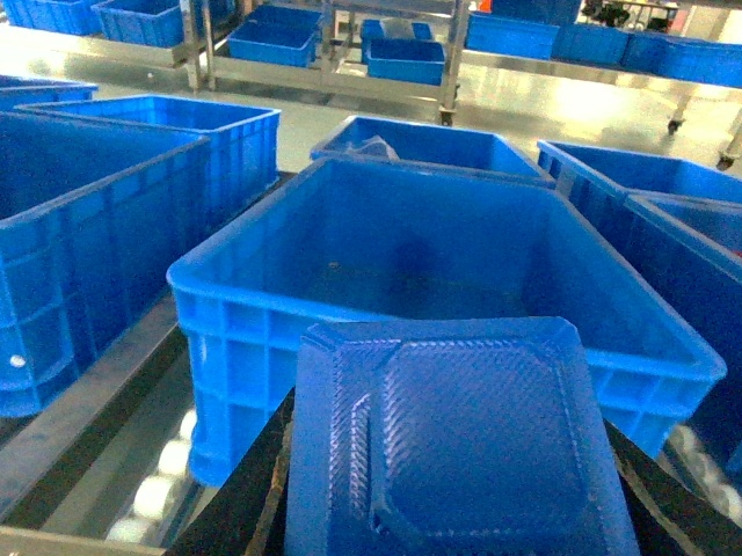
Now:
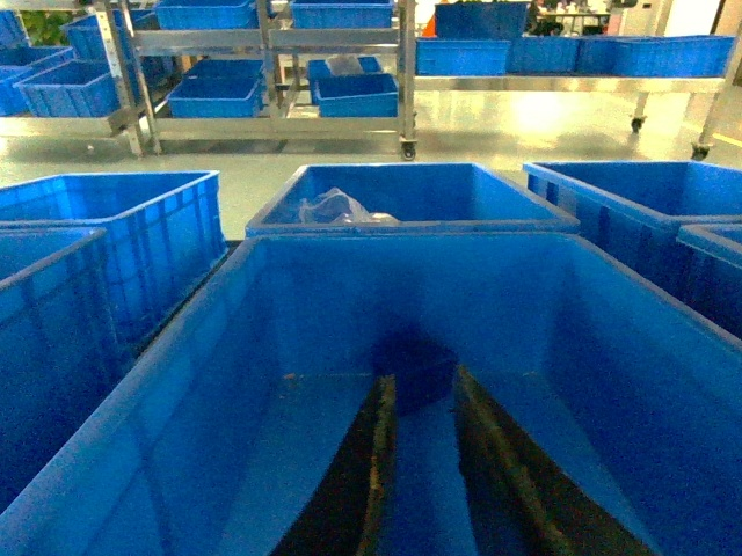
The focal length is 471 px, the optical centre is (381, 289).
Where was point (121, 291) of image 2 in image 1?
[209, 188]
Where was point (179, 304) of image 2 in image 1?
[241, 211]
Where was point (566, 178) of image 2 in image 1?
[566, 155]
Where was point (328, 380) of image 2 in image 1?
[355, 272]
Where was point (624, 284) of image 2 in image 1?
[569, 219]
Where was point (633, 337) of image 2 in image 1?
[567, 254]
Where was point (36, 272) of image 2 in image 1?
[175, 154]
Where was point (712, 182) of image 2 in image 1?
[697, 179]
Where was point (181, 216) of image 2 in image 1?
[251, 141]
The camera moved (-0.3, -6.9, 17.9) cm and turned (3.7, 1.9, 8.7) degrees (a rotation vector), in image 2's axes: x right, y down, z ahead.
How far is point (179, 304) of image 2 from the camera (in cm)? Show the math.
In image 1: (241, 211)
Lens distortion: small
Corrected for the turn = (241, 211) rotated by (-3.7, -1.9, -8.7) degrees = (217, 264)
Shift in y = 264 - 304 = -40 px
Pixels from centre = 264 - 289 = -25 px
Depth = (focal length * move down - pixels from centre * move ahead) / shift = (471 * (-6.9) - (-25) * 17.9) / (-40) = (-3249.9 - (-447.5)) / (-40) = -2802.4 / (-40) = 70.1 cm
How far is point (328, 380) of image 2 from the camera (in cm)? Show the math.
In image 1: (355, 272)
Lens distortion: small
Corrected for the turn = (355, 272) rotated by (-3.7, -1.9, -8.7) degrees = (339, 308)
Shift in y = 308 - 380 = -72 px
Pixels from centre = 308 - 289 = 19 px
Depth = (focal length * move down - pixels from centre * move ahead) / shift = (471 * (-6.9) - 19 * 17.9) / (-72) = (-3249.9 - 340.1) / (-72) = -3590 / (-72) = 49.9 cm
